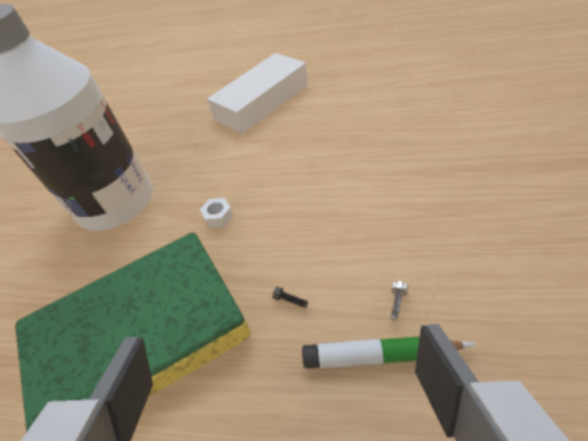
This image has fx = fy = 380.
1. Along the approach direction, how far is the bottle past the fingertips (metres)?
0.11 metres
2. Give me the in-plane correction for aiming the gripper at the nut. [metres]
Left 0.05 metres, up 0.02 metres
3. How far does the hand have to reach forward to get level with the nut (metres)?
0.14 metres
4. Which one's nearer to the gripper jaws — pixel (579, 163) or the bolt located at (398, 293)?
The bolt located at (398, 293)
5. How far do I shift left or right to line up with the sponge located at (129, 305) (metres)?
Left 0.08 metres
6. I want to point straight at the block located at (258, 93). In my camera view, up or down?
Up
7. The block located at (258, 93) is to the right of the end effector, true? (yes/no)
No
